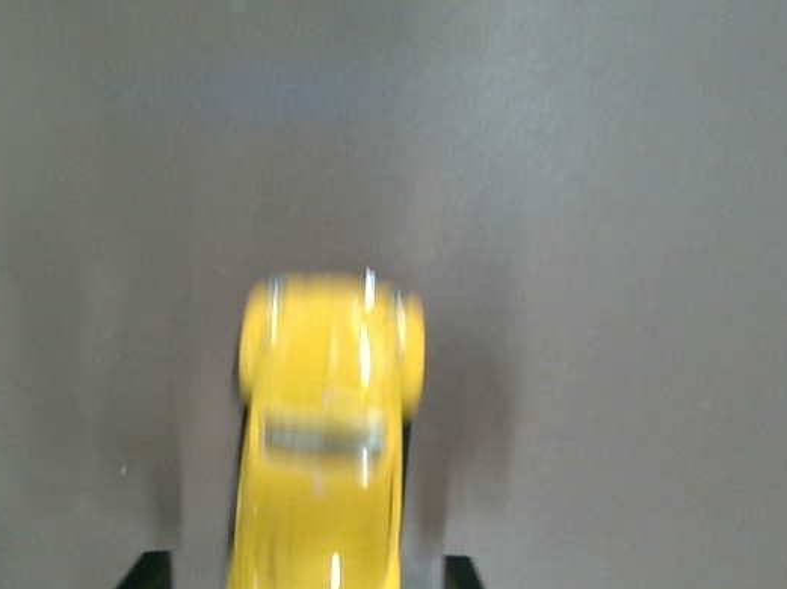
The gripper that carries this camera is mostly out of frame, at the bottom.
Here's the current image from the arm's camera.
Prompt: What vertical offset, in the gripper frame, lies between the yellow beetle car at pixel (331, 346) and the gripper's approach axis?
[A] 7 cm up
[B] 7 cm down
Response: A

